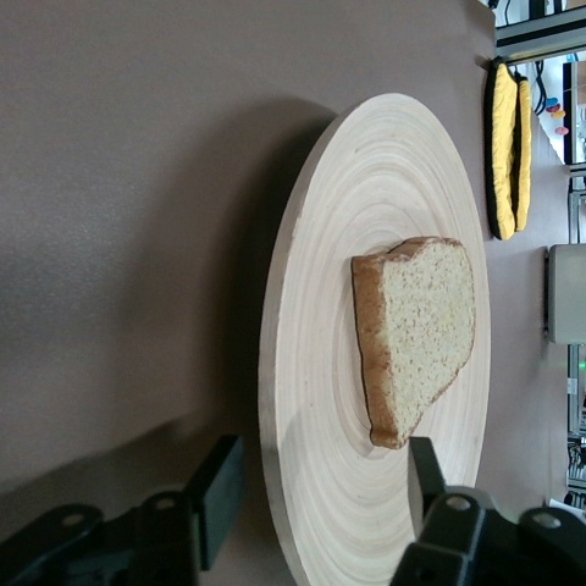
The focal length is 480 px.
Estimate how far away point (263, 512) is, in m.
0.223
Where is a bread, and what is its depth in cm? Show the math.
Pixel: (414, 296)
Edge pixels: (408, 240), (425, 410)
Size in the image = √((425 - 408)² + (410 - 240)²) = 171 px
Physical size ≈ 11.3 cm
Depth = focal length × physical size / size in the image = 480 × 11.3 / 171 = 31.7 cm
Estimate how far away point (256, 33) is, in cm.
21.8
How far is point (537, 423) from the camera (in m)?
1.054
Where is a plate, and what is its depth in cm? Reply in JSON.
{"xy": [381, 182], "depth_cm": 27.7}
